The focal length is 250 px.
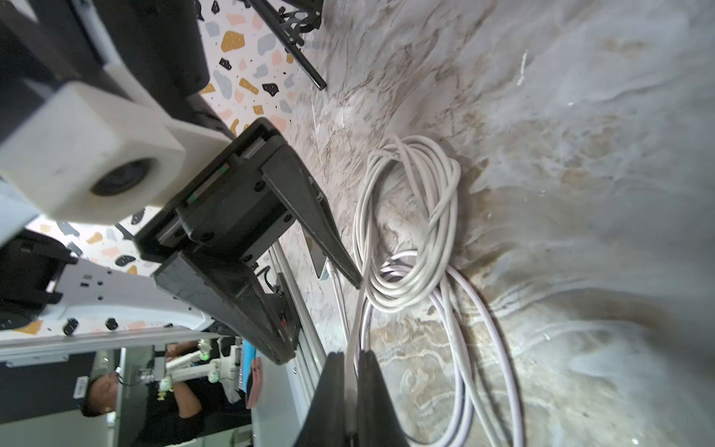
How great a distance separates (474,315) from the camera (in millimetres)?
149

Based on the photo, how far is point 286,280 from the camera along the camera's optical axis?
56.4 cm

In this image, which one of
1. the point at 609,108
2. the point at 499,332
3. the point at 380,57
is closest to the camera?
the point at 609,108

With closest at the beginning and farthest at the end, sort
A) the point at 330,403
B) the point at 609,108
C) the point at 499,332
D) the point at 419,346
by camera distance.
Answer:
the point at 330,403
the point at 609,108
the point at 499,332
the point at 419,346

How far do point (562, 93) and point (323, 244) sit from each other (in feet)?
0.441

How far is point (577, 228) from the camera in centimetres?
10.9

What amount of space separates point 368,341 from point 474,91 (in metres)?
0.215

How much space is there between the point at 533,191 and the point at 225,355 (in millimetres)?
1655

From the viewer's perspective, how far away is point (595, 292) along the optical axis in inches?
4.03

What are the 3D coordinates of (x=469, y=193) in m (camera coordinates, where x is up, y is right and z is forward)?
(0.017, 0.074, 0.159)

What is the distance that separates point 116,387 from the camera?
0.786 meters

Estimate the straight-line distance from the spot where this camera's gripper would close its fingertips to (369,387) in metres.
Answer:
0.023

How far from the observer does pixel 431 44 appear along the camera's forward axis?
8.00 inches

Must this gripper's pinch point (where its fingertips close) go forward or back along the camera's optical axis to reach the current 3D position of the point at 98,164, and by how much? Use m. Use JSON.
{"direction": "back", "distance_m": 0.026}

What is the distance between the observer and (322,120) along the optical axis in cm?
43.2

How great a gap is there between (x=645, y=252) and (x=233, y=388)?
175.6 centimetres

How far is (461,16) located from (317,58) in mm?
385

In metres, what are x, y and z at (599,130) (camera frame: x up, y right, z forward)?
(0.036, 0.104, 0.105)

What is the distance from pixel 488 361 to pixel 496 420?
0.027 metres

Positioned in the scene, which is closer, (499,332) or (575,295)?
(575,295)

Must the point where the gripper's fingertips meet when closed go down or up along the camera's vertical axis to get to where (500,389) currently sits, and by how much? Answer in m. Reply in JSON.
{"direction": "down", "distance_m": 0.032}

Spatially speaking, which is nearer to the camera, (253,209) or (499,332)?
(499,332)

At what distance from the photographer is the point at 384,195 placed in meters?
0.244

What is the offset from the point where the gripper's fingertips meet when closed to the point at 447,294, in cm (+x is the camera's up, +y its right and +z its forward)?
(0.6, 6.2, 6.8)

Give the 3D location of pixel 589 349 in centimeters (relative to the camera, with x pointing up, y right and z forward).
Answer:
(-4.9, 9.7, 10.2)

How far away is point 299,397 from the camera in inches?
16.13
